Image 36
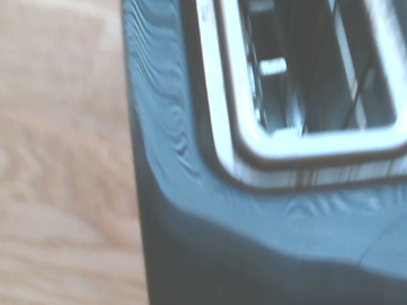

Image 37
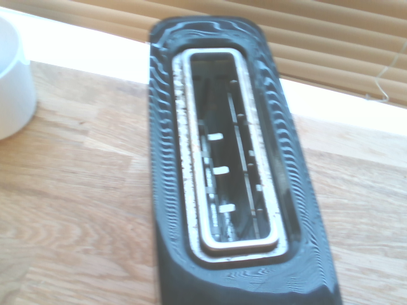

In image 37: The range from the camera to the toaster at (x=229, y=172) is 243 mm.
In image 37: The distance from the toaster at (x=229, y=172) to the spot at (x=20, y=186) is 206 mm.
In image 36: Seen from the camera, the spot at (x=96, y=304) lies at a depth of 275 mm.
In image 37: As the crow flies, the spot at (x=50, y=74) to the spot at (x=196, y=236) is 303 mm.
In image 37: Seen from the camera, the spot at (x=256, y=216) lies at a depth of 207 mm.
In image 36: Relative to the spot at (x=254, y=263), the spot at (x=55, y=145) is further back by 176 mm.
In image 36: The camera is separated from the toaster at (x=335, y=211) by 131 mm.
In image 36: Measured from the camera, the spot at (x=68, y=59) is 318 mm away.
